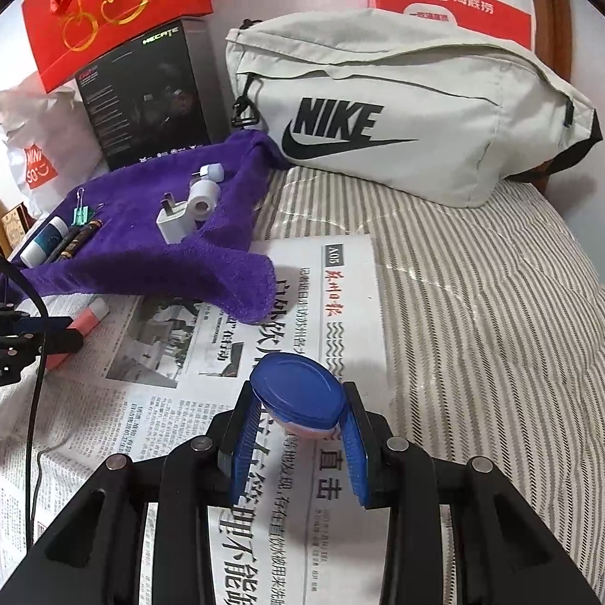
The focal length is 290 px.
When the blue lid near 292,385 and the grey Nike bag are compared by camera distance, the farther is the grey Nike bag.
